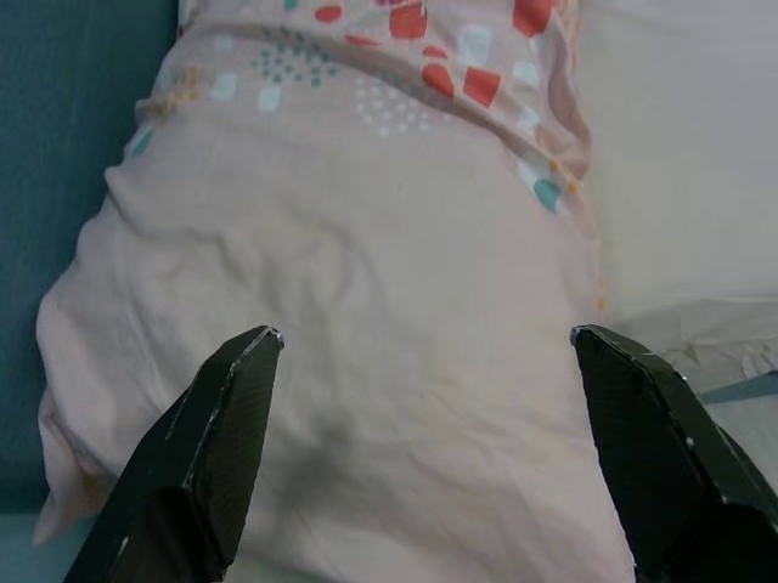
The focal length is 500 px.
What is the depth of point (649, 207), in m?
0.392
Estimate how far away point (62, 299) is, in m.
0.297
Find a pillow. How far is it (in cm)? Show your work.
Position in the image: (347, 175)
Opposite edges: (51, 292), (598, 292)
Size in pixels = 598 - 51 = 547 px
True size: about 33.9 cm
Distance = focal length * true size / size in pixels = 500 * 33.9 / 547 = 31.0 cm
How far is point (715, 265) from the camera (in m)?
0.371
